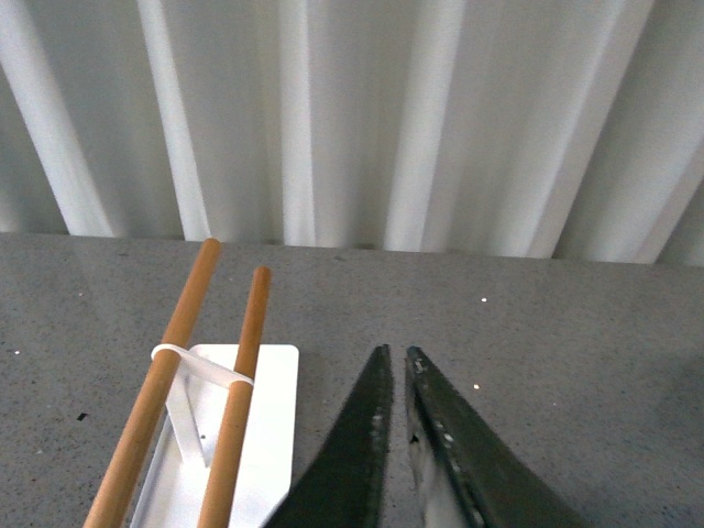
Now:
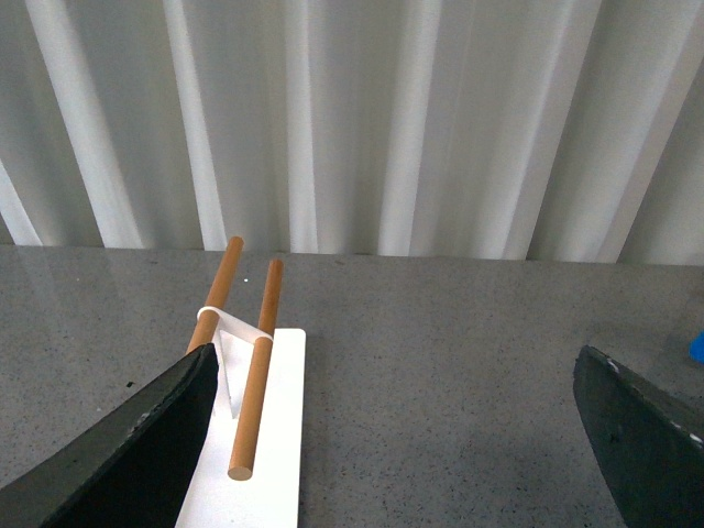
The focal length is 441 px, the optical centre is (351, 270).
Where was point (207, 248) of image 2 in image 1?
[187, 237]
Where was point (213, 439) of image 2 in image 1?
[179, 497]
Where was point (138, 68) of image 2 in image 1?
[97, 20]
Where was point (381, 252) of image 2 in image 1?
[388, 246]
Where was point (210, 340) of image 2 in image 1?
[166, 395]
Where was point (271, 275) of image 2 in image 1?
[254, 290]
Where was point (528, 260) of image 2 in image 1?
[556, 258]
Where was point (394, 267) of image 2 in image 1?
[403, 266]
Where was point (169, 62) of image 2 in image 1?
[136, 13]
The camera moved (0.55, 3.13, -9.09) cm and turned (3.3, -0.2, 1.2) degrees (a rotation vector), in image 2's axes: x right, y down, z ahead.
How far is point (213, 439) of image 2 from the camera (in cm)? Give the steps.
In image 1: (179, 497)
Lens distortion: small
Without the rotation = (179, 497) rotated by (-3.3, 0.2, -1.2) degrees = (180, 534)
Disparity in y = 534 − 439 = 95 px
Pixels from centre = 534 − 270 = 264 px
Depth = (focal length × move down − pixels from centre × move ahead) / disparity = (441 × 3.13 − 264 × (-9.09)) / 95 = (1380.33 − (-2399.76)) / 95 = 3780.09 / 95 = 39.8 cm
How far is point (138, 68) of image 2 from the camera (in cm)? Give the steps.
In image 1: (97, 20)
Lens distortion: small
Without the rotation = (97, 20) rotated by (-3.3, 0.2, -1.2) degrees = (102, 58)
Disparity in x = 102 − 138 = -36 px
Pixels from centre = 102 − 351 = -249 px
Depth = (focal length × move right − pixels from centre × move ahead) / disparity = (441 × 0.55 − (-249) × (-9.09)) / (-36) = (242.55 − 2263.41) / (-36) = -2020.86 / (-36) = 56.1 cm
